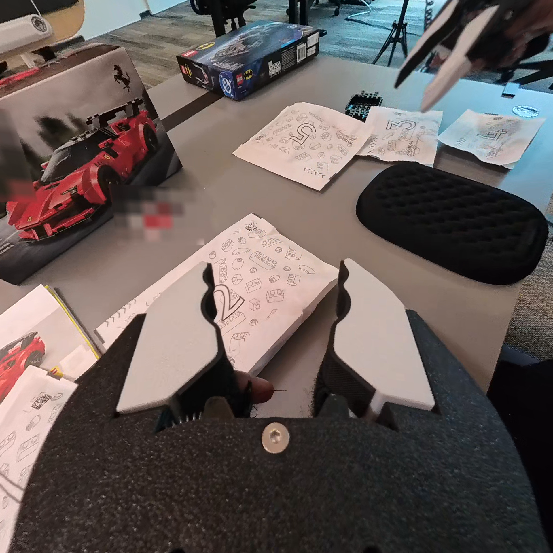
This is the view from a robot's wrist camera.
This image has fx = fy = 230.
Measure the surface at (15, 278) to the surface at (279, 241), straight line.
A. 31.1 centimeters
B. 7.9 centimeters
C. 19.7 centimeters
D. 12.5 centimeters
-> A
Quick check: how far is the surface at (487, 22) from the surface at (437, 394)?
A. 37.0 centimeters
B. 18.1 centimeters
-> A
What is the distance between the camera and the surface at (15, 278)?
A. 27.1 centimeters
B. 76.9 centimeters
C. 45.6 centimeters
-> A
